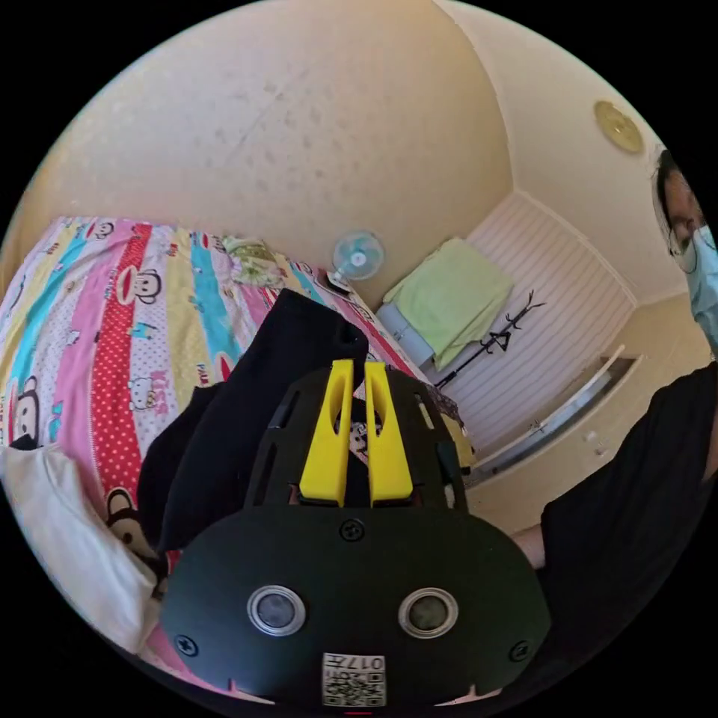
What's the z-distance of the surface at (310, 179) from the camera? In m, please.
1.052 m
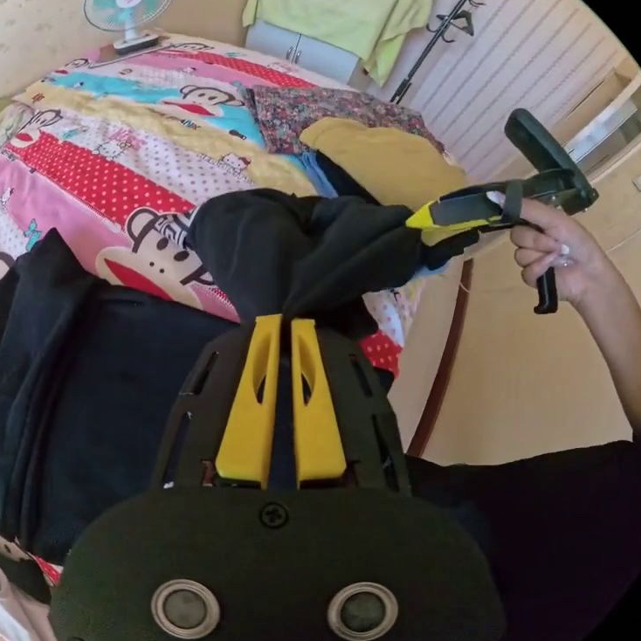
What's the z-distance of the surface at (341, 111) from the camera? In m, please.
0.563 m
